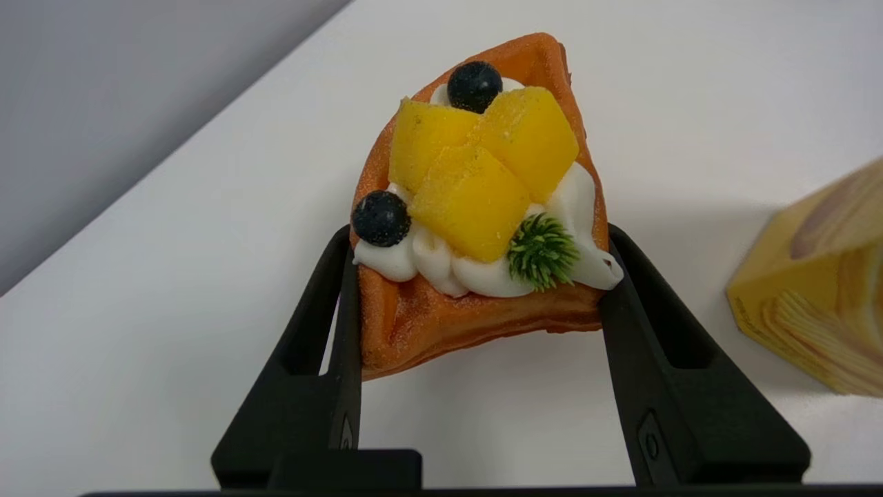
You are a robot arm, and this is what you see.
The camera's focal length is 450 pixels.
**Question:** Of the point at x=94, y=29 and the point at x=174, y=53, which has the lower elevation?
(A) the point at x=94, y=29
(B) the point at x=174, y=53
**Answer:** B

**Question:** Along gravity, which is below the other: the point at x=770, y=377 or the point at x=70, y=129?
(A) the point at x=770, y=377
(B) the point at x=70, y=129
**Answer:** A

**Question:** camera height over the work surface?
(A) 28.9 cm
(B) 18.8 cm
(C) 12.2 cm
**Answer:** B

